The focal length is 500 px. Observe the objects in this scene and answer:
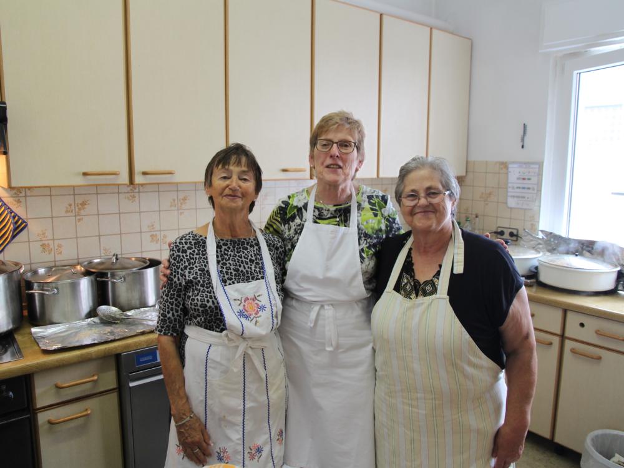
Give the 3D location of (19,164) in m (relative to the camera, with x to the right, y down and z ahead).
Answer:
(-0.98, -0.23, 1.67)

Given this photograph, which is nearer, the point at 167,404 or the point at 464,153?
the point at 167,404

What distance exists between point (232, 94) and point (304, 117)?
0.38 m

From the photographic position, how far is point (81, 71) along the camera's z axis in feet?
5.72

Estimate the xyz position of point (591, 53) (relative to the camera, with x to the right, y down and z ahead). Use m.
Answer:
(1.47, -0.95, 2.61)

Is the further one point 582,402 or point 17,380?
point 582,402

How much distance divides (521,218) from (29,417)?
2.63 m

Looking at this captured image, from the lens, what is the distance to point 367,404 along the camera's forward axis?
1.46 metres

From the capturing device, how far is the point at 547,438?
245 centimetres

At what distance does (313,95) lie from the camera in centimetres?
234

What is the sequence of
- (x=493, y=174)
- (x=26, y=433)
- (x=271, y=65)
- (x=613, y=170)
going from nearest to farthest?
(x=26, y=433) < (x=271, y=65) < (x=613, y=170) < (x=493, y=174)

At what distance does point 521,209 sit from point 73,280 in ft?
7.89

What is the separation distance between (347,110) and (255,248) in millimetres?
1277

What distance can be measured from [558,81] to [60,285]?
2.68m

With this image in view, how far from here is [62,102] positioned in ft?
5.65

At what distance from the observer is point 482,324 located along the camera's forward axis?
1.31 metres

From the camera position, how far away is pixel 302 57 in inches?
89.8

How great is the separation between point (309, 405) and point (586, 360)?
4.79 feet

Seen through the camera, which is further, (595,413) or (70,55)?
(595,413)

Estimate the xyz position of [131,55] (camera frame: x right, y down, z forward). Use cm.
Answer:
(-66, -66, 183)

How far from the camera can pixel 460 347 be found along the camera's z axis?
129 cm

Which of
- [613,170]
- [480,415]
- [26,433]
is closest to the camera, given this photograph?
[480,415]

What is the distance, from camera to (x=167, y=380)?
1.35m
